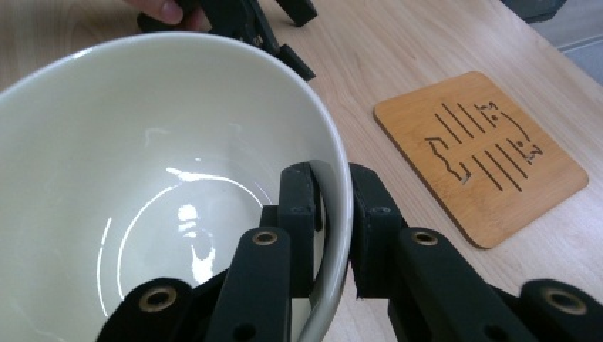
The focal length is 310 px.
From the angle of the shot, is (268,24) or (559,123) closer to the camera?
(268,24)

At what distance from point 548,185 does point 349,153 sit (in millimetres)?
164

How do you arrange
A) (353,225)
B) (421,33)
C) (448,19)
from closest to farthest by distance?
(353,225)
(421,33)
(448,19)

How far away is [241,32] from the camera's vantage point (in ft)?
0.68

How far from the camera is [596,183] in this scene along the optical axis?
0.854 ft

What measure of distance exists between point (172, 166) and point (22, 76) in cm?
16.6

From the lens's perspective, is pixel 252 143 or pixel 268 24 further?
pixel 268 24

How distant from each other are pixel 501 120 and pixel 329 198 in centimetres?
25.9

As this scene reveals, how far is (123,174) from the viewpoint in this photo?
0.517 ft

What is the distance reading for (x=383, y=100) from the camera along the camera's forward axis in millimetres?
269

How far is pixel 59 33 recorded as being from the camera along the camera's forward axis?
257 mm

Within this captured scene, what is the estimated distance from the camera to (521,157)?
25.8 centimetres

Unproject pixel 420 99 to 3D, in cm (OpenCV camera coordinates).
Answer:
(10.7, -6.4, 27.6)

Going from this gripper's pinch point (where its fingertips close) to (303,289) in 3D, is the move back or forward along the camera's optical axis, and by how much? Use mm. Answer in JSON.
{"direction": "back", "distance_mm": 37}

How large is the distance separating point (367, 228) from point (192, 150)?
12.4 centimetres

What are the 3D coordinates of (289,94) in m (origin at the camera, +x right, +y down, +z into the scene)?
(-0.004, -0.029, 0.119)

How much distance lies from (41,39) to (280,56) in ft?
0.66

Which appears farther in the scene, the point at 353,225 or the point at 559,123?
the point at 559,123

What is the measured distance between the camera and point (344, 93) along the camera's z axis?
10.69 inches

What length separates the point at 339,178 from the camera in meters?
0.09

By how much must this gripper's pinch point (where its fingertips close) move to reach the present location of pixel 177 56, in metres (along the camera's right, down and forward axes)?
(-0.060, -0.053, 0.014)

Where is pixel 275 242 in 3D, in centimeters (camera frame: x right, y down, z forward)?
(-0.6, 1.6, 6.8)

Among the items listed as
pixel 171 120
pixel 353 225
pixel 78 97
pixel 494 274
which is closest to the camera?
pixel 353 225

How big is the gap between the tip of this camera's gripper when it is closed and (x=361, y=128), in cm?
15.3

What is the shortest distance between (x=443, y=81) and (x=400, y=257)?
0.898ft

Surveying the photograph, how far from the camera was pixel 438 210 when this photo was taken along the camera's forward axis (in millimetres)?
225

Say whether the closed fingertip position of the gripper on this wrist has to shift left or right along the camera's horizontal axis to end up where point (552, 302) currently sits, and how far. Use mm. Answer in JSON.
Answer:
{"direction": "right", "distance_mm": 35}
